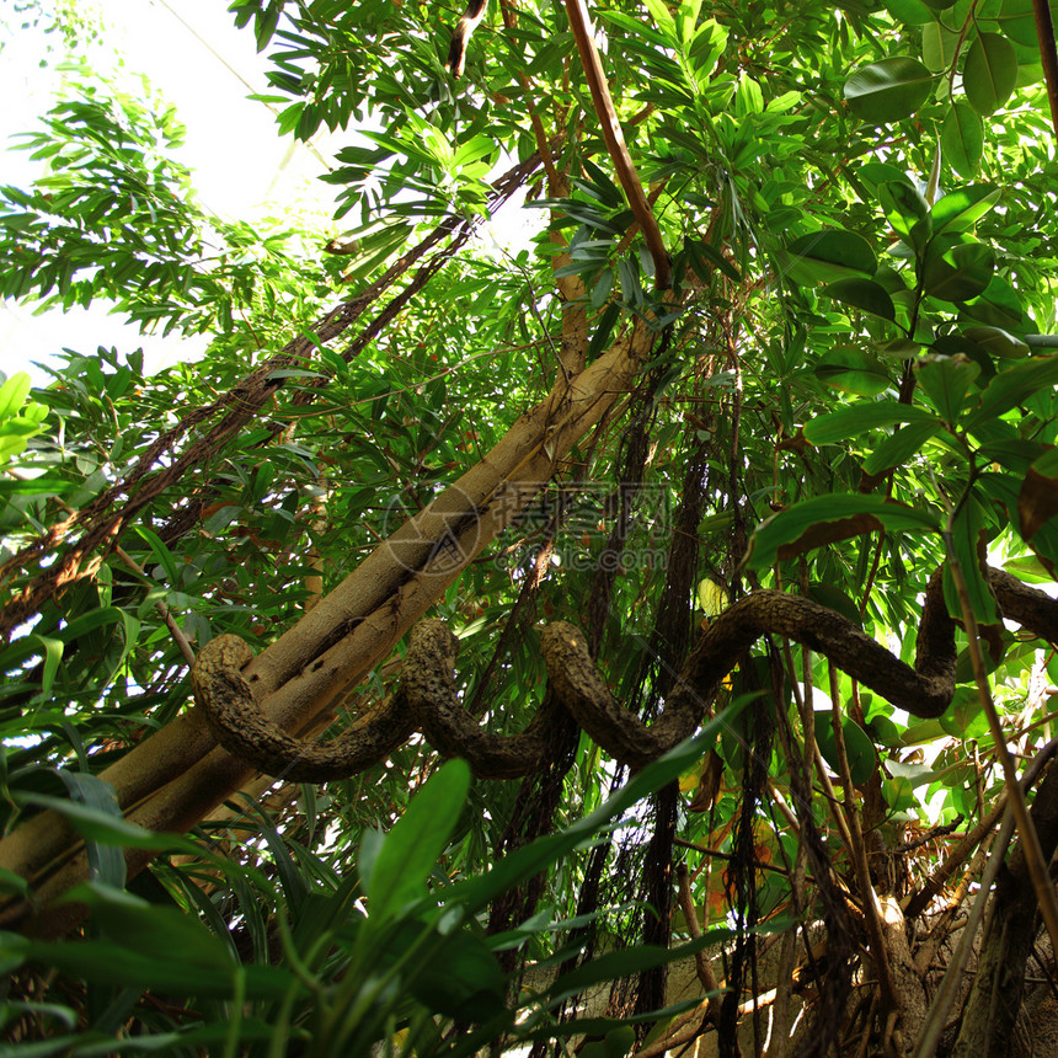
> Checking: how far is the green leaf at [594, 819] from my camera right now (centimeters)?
83.8
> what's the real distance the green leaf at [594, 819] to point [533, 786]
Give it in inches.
12.2
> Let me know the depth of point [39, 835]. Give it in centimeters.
106.9
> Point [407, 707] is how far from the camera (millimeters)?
1104
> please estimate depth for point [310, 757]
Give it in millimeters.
1079
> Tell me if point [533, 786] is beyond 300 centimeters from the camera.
no
